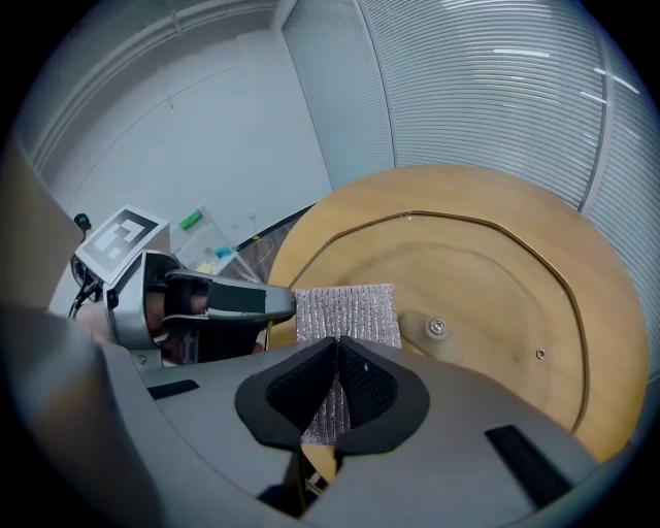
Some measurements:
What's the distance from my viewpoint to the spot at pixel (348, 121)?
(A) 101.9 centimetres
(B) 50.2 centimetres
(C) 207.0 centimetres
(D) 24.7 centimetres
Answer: A
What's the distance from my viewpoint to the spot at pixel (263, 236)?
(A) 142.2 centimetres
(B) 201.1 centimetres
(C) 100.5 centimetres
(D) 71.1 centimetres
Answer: B
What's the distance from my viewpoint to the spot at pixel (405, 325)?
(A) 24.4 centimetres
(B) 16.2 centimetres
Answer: B
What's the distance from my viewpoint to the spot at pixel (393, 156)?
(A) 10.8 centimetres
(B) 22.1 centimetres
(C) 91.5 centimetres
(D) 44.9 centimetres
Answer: C
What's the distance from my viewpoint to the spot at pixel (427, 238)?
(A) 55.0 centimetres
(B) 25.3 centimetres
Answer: B
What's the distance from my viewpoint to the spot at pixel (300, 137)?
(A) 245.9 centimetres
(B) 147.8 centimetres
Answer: B
